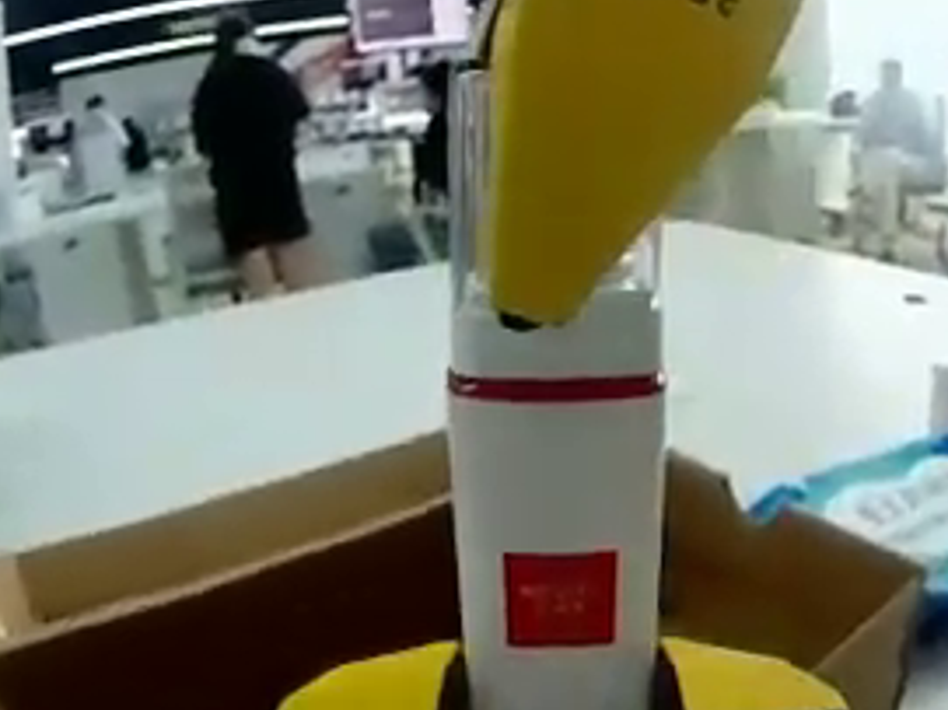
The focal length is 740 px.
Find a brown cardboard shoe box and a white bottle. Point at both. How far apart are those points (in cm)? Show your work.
Brown cardboard shoe box: pixel (131, 659), depth ~ 20.8 cm
White bottle: pixel (550, 407), depth ~ 9.4 cm
Offset across the image ~ 18.6 cm
Depth offset = 20.8 - 9.4 = 11.4 cm
Total distance = sqrt(offset across the image**2 + depth offset**2) = sqrt(18.6**2 + 11.4**2) = 21.8 cm
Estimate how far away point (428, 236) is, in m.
2.901
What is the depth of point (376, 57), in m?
3.299
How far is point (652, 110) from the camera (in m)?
0.068
